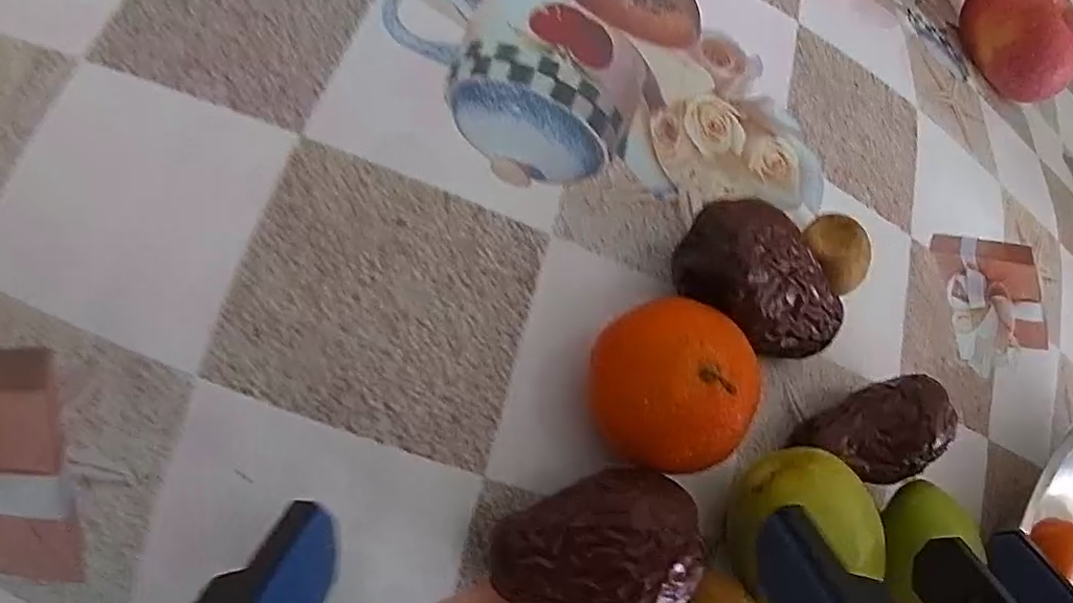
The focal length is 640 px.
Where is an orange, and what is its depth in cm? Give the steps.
Pixel: (674, 373)
Edge pixels: (674, 297), (674, 473)
Span in pixels = 473 − 297 = 176 px
Actual span ≈ 3.7 cm
Depth = focal length × actual span ÷ span in pixels = 640 × 3.7 ÷ 176 = 13.5 cm
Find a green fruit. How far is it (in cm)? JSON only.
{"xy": [918, 514], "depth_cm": 15.5}
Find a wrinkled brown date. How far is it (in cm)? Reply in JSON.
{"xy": [610, 553], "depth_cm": 11.8}
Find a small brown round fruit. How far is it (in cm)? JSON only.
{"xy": [836, 241], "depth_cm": 17.1}
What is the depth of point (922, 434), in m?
0.157
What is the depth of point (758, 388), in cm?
13.6
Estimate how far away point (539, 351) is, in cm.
15.0
